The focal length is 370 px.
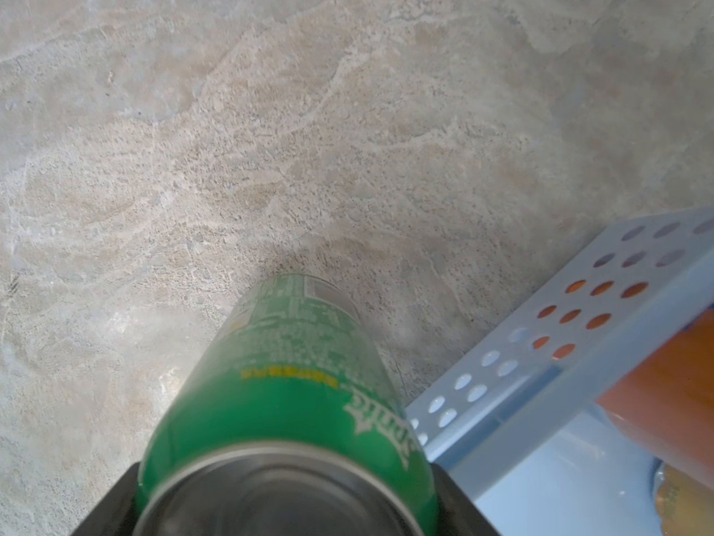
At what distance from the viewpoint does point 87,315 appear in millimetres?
177

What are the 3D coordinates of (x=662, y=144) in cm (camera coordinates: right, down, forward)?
(13.7, -5.4, 20.6)

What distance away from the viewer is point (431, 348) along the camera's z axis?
19.8 cm

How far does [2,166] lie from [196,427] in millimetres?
207

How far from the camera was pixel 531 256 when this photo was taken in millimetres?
201

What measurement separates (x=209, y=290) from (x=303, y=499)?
141 mm

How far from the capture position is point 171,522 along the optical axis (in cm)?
6.3

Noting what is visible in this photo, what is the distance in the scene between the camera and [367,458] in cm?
6.5

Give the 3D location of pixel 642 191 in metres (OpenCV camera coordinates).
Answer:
(0.130, -0.034, 0.207)

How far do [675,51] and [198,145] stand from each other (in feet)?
0.75

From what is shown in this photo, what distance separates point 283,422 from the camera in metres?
0.06

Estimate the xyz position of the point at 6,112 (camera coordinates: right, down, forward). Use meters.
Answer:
(-0.187, -0.078, 0.165)

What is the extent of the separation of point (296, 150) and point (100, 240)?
0.11m

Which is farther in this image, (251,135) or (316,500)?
(251,135)

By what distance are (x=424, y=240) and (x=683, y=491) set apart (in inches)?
5.69

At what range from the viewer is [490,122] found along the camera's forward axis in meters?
0.20

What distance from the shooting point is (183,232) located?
18.1cm

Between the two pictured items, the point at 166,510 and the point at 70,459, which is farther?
the point at 70,459

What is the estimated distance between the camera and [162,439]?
6.5 centimetres

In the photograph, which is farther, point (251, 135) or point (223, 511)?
point (251, 135)

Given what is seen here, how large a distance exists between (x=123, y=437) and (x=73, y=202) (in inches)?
4.81
